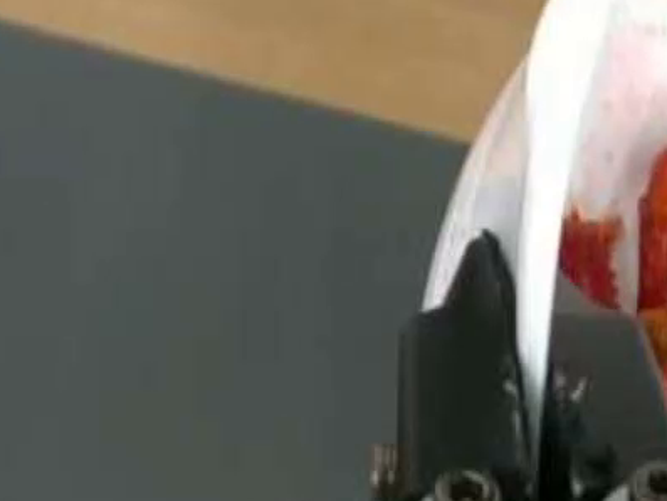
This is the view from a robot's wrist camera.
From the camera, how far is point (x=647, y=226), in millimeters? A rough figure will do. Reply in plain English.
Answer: Depth: 197mm.
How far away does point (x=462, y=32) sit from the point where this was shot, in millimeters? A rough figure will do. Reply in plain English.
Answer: Somewhere near 541mm.
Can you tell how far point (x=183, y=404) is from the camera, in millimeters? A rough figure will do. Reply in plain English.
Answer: Point (x=183, y=404) sits about 413mm away.
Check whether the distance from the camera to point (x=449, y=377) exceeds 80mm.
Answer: Yes
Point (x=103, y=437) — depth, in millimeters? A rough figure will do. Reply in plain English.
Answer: Estimated at 400mm.
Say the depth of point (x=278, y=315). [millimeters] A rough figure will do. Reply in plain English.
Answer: Approximately 441mm.
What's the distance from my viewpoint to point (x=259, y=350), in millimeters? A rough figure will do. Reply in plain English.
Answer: I'd estimate 430mm.
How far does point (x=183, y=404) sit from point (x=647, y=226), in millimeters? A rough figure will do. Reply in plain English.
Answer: Roughly 271mm.
